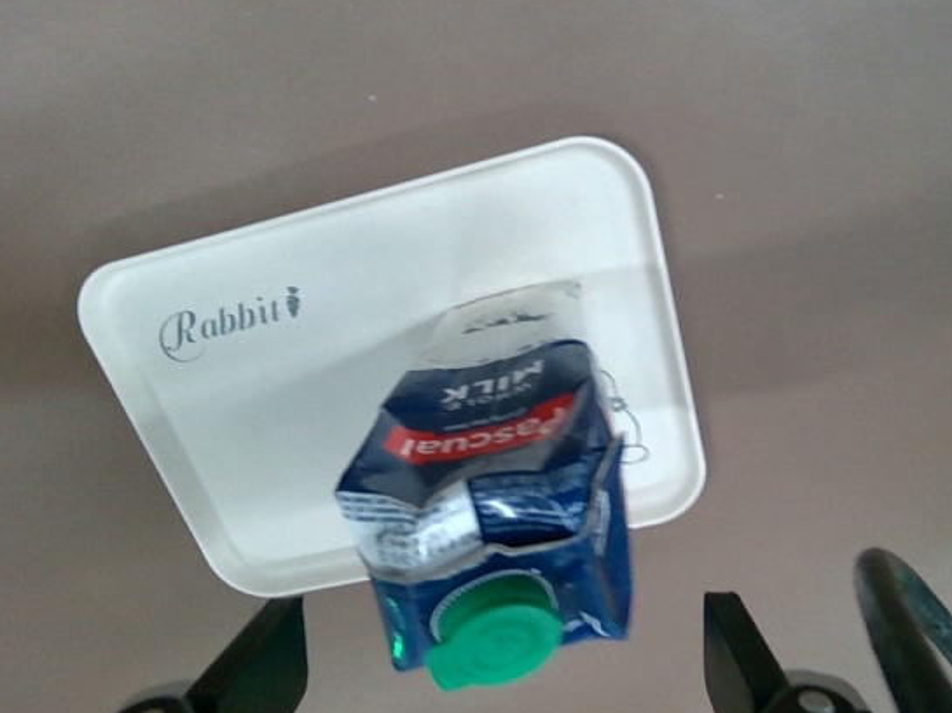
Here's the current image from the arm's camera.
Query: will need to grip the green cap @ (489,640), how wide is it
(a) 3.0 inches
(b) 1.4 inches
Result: (b)
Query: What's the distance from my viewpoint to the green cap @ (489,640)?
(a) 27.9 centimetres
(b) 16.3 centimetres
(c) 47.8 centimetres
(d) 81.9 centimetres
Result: (b)
